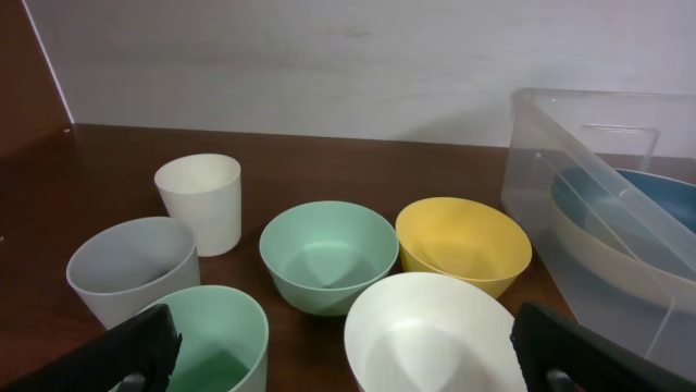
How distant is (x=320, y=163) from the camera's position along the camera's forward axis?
53.7 centimetres

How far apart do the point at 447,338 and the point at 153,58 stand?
601 mm

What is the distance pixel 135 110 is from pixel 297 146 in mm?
305

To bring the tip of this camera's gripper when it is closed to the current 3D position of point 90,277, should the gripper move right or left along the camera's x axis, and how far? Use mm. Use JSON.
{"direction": "left", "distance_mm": 172}

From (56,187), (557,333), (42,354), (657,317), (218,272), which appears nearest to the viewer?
(557,333)

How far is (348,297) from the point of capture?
270 mm

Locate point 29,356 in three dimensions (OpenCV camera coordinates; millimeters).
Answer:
(-236, 118, 259)

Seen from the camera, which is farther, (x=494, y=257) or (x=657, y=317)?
(x=494, y=257)

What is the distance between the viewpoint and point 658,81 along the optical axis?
0.531 m

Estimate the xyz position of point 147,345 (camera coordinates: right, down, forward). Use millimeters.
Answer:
(-47, 35, 82)

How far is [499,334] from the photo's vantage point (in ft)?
0.813

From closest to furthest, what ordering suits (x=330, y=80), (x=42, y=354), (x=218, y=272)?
(x=42, y=354)
(x=218, y=272)
(x=330, y=80)

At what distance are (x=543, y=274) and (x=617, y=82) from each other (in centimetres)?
38.7

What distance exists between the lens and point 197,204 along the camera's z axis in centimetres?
31.0

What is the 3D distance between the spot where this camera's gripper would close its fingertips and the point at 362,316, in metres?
0.167

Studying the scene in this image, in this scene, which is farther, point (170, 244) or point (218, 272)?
point (218, 272)

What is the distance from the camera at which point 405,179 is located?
0.505 metres

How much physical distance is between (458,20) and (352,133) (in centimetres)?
23.6

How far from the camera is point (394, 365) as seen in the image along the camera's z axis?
254 mm

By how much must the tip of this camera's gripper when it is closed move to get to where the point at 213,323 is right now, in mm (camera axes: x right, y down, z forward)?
(-84, 46, 126)

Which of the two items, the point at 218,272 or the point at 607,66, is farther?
the point at 607,66

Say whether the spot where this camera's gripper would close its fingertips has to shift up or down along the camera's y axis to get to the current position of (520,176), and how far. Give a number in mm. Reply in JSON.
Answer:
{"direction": "up", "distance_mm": 56}

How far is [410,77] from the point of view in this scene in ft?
1.833

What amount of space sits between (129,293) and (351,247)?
0.678 ft

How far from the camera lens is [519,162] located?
0.396m

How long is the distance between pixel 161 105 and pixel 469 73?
0.521 m

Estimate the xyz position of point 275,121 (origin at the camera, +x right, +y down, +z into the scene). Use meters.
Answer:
(-0.127, -0.131, 0.614)
